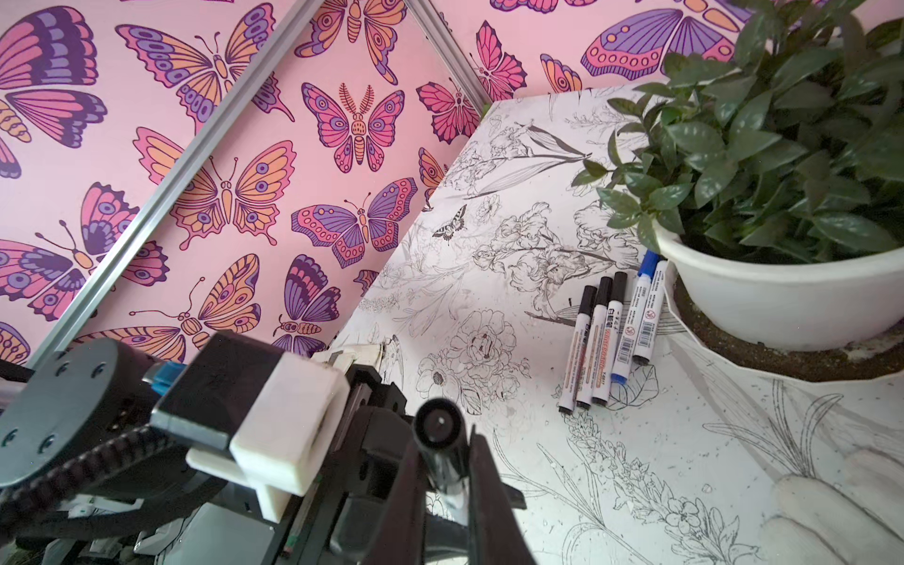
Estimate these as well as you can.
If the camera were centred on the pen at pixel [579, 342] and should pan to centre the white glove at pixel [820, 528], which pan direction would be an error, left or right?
left
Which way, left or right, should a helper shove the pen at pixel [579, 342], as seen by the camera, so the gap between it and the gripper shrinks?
left
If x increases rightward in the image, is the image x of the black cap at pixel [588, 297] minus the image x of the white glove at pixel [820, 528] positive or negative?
negative
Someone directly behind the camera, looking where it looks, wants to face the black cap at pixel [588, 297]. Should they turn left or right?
right
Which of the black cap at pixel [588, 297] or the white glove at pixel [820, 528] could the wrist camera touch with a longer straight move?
the black cap
